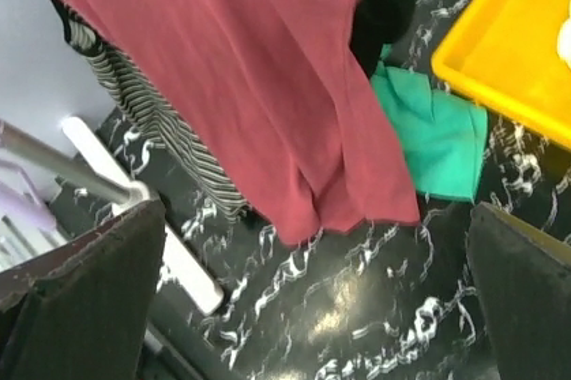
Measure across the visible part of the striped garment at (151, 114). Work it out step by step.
Physical size ≈ 30.4 cm
Edge pixels: (53, 4), (241, 215)
Size in pixels = √((241 - 53)² + (215 - 4)²) = 283 px
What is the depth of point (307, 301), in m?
0.604
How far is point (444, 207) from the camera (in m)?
0.597
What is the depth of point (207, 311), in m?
0.613
